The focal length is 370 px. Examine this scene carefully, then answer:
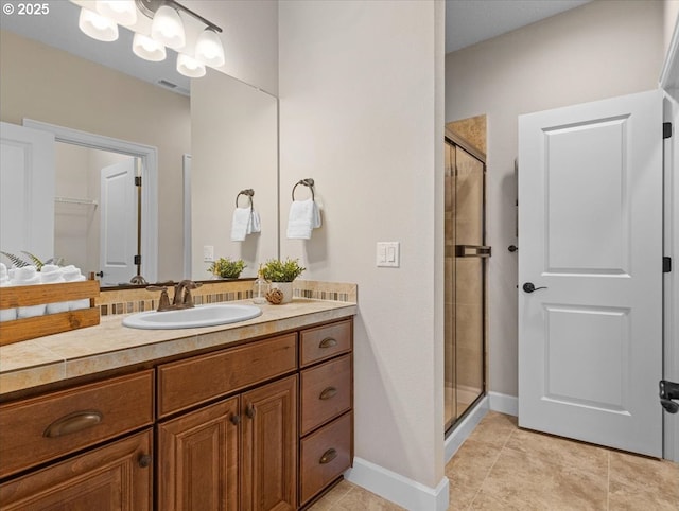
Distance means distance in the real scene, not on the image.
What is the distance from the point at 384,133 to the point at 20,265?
152 centimetres

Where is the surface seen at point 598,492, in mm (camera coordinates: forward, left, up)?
(1748, -1231, -1125)

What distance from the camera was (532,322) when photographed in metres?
2.38

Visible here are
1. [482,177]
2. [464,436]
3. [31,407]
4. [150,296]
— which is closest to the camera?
[31,407]

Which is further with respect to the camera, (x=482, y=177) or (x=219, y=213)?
(x=482, y=177)

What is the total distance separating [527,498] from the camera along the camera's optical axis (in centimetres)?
170

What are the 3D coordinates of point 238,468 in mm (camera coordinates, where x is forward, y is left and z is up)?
(1268, 349, -732)

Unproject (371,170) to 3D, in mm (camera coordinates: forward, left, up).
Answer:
(1784, -157, 414)

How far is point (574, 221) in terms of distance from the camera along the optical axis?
225cm

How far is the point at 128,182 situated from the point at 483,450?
232 cm

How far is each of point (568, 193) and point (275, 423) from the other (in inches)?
83.5

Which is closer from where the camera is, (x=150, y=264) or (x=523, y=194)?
(x=150, y=264)

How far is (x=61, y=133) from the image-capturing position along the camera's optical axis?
54.5 inches

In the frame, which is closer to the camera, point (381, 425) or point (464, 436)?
point (381, 425)

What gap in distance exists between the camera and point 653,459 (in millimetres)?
2014

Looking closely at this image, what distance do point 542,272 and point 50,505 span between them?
2.51 m

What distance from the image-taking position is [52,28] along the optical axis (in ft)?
4.46

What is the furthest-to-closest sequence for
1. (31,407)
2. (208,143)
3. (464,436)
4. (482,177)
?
(482,177), (464,436), (208,143), (31,407)

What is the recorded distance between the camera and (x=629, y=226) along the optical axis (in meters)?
2.09

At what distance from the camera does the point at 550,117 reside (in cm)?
231

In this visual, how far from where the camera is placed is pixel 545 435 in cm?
232

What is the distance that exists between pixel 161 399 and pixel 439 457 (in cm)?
123

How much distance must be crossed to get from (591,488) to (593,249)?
127cm
